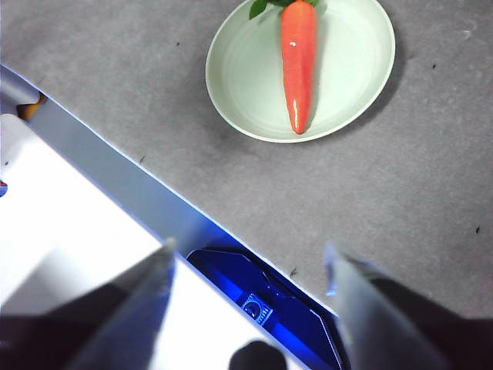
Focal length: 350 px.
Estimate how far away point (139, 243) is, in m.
0.38
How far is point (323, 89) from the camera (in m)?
0.37
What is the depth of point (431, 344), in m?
0.07
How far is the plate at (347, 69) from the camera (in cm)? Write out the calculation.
Physical size ≈ 19.3 cm
Edges: (206, 71), (390, 71)
Size in the image = 390 - 206 = 184 px
Depth = focal length × physical size / size in the image = 350 × 19.3 / 184 = 36.7 cm
